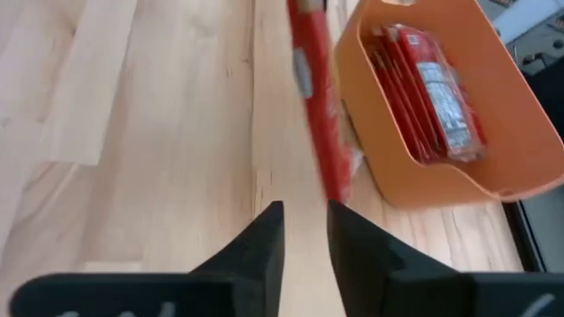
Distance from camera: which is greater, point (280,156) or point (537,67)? point (537,67)
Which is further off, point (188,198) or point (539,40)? point (539,40)
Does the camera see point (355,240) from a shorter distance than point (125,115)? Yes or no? yes
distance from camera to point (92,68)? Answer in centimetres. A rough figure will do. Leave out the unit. 28
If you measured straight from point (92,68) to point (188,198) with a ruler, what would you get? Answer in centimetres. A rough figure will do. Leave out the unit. 16
